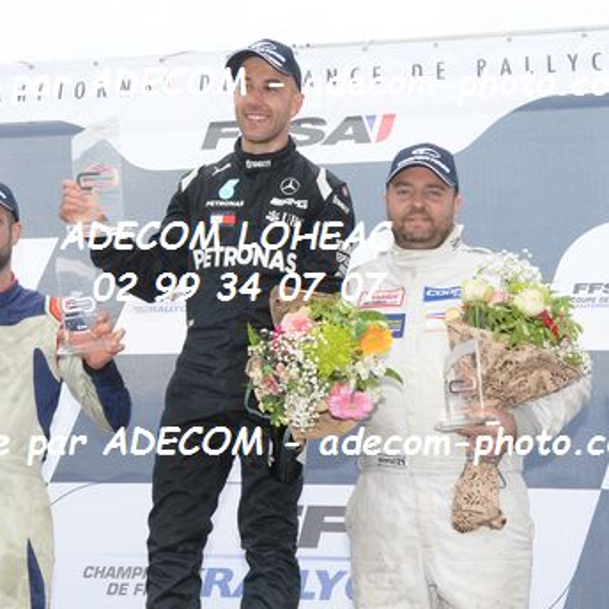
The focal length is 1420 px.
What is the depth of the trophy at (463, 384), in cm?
297.0
